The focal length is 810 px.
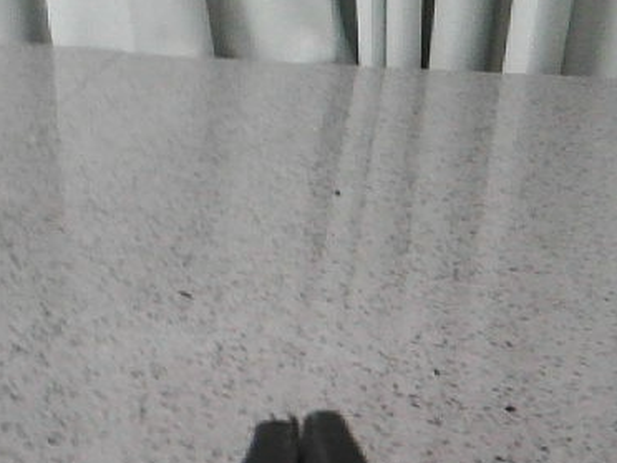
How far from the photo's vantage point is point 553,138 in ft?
1.608

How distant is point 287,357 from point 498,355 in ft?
0.239

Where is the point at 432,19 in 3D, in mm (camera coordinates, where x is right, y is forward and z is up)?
(97, 646, 167)

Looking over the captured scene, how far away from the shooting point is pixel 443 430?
0.799ft

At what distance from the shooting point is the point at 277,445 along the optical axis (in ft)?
0.331

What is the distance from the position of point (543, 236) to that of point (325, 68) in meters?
0.292

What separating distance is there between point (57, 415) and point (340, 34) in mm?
505

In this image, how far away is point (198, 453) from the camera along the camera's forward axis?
23.2 centimetres

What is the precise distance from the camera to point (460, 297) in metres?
0.316

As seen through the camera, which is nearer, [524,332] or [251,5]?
[524,332]

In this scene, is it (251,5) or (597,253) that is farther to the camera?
(251,5)

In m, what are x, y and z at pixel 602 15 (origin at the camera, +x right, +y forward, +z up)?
(0.225, 0.632, 0.165)

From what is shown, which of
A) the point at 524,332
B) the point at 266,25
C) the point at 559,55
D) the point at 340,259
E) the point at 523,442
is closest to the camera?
the point at 523,442

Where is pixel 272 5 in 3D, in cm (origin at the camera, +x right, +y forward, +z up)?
(-3.0, 68.5, 18.8)

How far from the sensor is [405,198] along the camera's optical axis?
0.403 m

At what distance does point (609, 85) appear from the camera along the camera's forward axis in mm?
602

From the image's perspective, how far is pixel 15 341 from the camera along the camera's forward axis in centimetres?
28.0

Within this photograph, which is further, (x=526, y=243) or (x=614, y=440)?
(x=526, y=243)

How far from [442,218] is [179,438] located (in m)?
0.190

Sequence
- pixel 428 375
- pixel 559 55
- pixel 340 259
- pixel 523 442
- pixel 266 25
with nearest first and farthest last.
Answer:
pixel 523 442, pixel 428 375, pixel 340 259, pixel 559 55, pixel 266 25

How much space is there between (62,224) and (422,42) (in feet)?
1.262

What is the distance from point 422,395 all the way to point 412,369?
1.5 centimetres

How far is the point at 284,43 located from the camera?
2.287 feet
